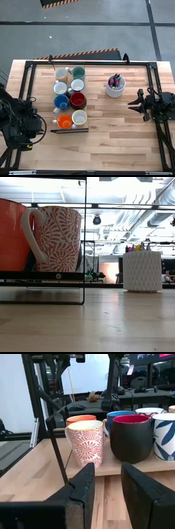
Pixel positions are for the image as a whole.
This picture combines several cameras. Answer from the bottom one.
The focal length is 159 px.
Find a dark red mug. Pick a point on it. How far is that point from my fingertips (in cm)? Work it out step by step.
Where the fingertips would meet: pixel (110, 469), depth ≈ 10.9 cm
Dark red mug: pixel (131, 438), depth ≈ 34.9 cm
Ahead = object depth - fingertip depth = 34.9 - 10.9 = 24.0 cm
Right of the fingertips ≈ 7.2 cm
Down from the fingertips ≈ -2.7 cm
Total distance = sqrt(ahead^2 + right^2 + down^2) = sqrt(24.0^2 + 7.2^2 + (-2.7)^2) = 25.2 cm
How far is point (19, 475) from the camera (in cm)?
47.6
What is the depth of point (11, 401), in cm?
306.5
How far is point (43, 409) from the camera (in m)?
0.780
